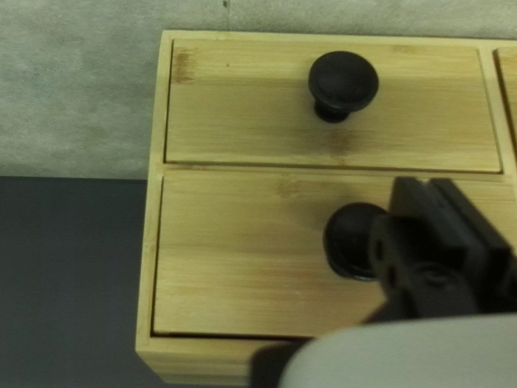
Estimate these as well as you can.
<question>Does a 50 mm opening suffice to grasp the round black knob at <343, 75> across its width? Return a boolean.</question>
<answer>true</answer>
<question>how long the top drawer at <240, 113> is in millimeters?</question>
<answer>152 mm</answer>
<question>How far would I have to move to get from the round black knob at <343, 75> to the bottom drawer at <247, 282> in a straight line in millimeters?</question>
<answer>98 mm</answer>
